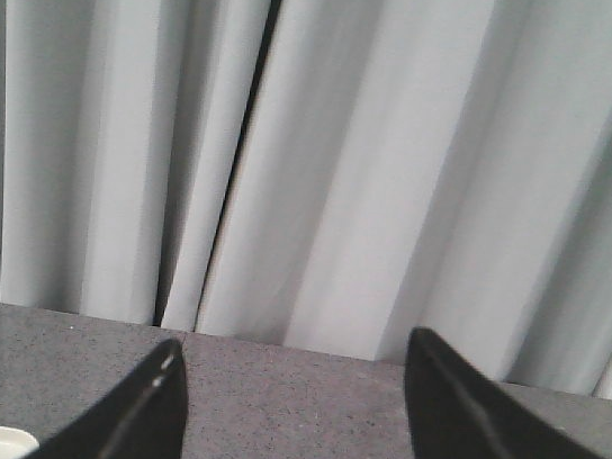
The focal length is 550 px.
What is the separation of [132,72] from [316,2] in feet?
0.658

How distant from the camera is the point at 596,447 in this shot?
65.7 cm

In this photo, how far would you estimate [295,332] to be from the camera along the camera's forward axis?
0.749 metres

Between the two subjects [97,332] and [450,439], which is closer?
[450,439]

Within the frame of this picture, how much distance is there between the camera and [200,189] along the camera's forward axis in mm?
617

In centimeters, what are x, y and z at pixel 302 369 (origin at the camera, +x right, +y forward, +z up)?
(-0.5, 67.2, -16.9)

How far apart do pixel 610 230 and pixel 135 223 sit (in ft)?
1.848

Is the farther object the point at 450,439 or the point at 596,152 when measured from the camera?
the point at 596,152

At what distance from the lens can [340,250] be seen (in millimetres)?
688

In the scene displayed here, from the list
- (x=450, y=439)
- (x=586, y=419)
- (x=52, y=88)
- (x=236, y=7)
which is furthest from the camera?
(x=586, y=419)

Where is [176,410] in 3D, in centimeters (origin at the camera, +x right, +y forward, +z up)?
(-2.3, 9.8, -3.2)

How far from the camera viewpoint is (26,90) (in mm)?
567

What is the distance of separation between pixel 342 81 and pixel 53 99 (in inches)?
12.30

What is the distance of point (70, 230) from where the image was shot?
66.8 cm

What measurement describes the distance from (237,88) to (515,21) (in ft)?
0.972

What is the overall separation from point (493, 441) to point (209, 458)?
1.643ft

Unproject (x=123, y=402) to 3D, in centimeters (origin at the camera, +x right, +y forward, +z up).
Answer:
(-2.8, 8.5, -2.6)

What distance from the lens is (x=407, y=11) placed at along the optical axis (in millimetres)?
580

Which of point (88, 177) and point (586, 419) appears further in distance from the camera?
point (586, 419)

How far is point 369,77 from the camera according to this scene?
0.614m

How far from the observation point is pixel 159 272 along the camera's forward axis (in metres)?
0.682

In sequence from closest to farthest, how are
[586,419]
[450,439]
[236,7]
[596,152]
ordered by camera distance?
[450,439]
[236,7]
[596,152]
[586,419]
